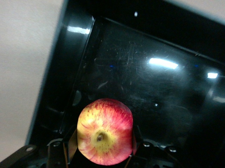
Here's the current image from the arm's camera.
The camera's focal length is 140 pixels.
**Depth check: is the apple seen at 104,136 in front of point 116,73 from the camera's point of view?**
Yes

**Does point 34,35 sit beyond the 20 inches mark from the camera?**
No

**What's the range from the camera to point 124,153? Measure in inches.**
5.5 inches

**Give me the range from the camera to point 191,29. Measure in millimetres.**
158 millimetres

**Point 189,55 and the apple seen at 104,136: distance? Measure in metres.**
0.194 metres

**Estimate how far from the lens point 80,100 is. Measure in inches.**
9.6 inches

